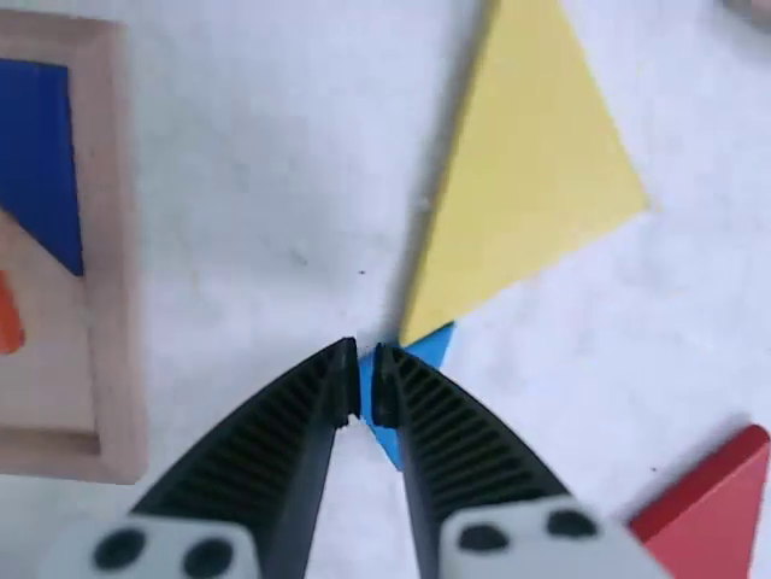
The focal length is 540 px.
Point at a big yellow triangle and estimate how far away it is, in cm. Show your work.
Location: (530, 181)
Endpoints: (448, 163), (633, 214)
Apparent size = sqrt((633 - 448)**2 + (214 - 163)**2) = 192 px
Actual size ~ 4.3 cm
Depth = focal length * actual size / apparent size = 540 * 4.3 / 192 = 12.1 cm
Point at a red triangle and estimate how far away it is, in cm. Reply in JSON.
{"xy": [711, 508], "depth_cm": 14.7}
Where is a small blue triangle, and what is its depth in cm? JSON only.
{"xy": [424, 345], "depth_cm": 13.5}
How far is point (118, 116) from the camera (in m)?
0.119
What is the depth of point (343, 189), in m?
0.128
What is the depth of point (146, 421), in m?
0.151
